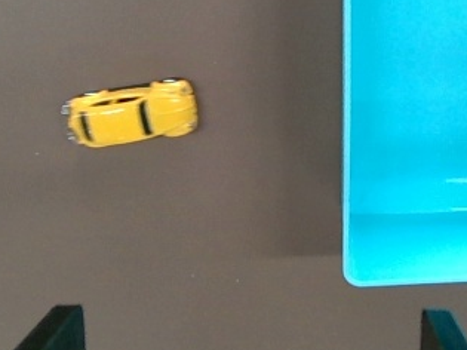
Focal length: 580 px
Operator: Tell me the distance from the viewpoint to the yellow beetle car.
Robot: 0.451 meters
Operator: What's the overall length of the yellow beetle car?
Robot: 0.103 meters
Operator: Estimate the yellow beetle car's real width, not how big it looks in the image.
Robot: 0.049 meters
